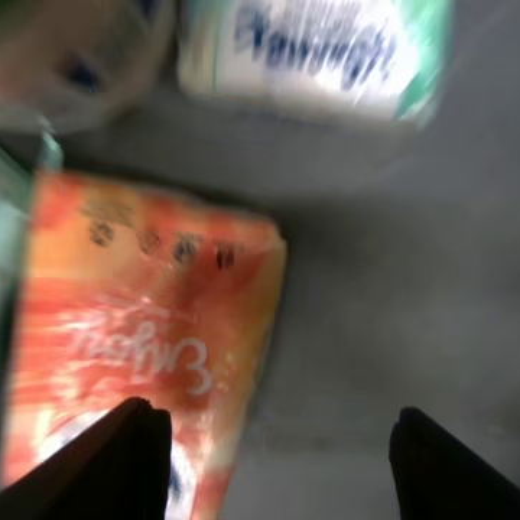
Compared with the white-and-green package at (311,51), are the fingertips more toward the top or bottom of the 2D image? bottom
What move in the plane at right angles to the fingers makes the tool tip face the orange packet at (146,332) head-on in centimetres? left 3.0 cm, then up 0.8 cm
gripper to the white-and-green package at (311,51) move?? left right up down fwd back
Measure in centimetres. right 0.8 cm, then up 6.9 cm, then forward 3.1 cm
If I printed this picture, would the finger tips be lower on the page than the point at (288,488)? no
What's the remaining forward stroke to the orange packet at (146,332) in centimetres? roughly 2.2 cm
